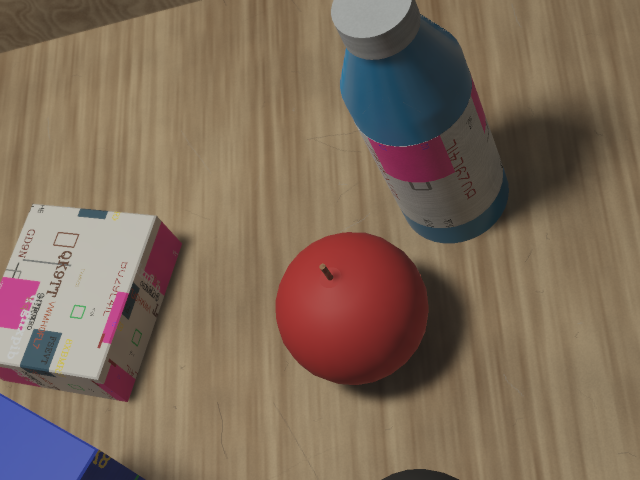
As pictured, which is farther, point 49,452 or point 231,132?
point 231,132

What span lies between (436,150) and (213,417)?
0.16 m

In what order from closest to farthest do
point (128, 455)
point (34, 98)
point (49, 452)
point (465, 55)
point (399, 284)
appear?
point (49, 452), point (399, 284), point (128, 455), point (465, 55), point (34, 98)

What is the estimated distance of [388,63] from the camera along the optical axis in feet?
1.36

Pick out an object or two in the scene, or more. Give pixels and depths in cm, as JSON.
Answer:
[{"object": "bottle", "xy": [420, 118], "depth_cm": 42.7}]

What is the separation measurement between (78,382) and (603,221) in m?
0.24

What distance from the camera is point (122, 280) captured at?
20.51 inches

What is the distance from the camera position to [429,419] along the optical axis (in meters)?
0.47

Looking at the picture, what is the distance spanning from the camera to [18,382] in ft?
1.80

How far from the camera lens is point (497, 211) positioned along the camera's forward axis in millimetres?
504

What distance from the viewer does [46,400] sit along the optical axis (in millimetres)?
541

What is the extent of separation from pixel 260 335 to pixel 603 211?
16.2 cm

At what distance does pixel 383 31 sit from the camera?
0.40 m

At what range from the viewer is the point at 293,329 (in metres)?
0.46

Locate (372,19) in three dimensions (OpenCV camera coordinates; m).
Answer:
(0.019, -0.078, 0.402)

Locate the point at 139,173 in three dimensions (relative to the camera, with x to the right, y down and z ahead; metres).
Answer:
(-0.093, -0.034, 0.588)

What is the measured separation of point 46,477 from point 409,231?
0.20m

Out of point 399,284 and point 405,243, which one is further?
point 405,243
